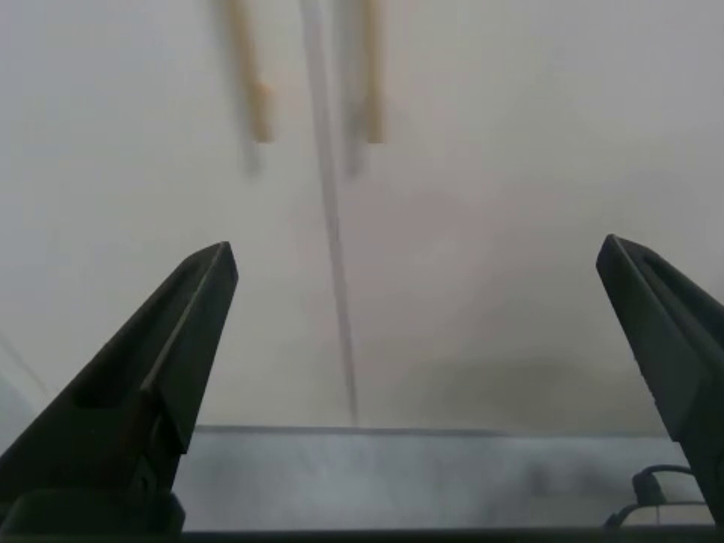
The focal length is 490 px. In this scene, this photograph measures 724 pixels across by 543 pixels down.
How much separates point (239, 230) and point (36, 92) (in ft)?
0.571

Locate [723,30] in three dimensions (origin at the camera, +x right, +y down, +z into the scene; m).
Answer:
(0.232, -0.155, 0.304)

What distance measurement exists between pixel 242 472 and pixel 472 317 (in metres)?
0.501

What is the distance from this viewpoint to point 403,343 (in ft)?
1.799

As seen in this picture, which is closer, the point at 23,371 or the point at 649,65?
the point at 649,65

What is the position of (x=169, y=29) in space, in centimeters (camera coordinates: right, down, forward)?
(-12.4, -15.7, 32.3)

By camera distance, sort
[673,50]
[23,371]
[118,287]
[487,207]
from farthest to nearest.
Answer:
1. [23,371]
2. [118,287]
3. [487,207]
4. [673,50]

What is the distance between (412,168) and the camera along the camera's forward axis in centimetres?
38.7

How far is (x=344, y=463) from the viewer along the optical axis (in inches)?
31.04

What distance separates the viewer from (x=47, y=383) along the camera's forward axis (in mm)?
640

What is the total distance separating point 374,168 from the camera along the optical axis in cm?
38.9

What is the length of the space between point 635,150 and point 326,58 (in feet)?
0.790

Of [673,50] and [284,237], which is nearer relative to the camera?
[673,50]

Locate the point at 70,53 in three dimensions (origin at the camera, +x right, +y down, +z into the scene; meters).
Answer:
(-0.197, -0.147, 0.338)

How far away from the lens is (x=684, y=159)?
0.369 metres

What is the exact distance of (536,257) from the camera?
448 mm

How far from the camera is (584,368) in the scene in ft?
1.864

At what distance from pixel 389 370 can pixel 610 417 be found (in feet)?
1.037

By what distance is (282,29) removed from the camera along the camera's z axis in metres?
0.319

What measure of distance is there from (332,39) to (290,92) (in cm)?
4.9

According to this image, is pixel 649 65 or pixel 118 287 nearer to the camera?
pixel 649 65

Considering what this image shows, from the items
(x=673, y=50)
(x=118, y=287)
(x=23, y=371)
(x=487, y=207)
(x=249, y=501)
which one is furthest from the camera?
(x=249, y=501)

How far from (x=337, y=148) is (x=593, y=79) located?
18.8 centimetres
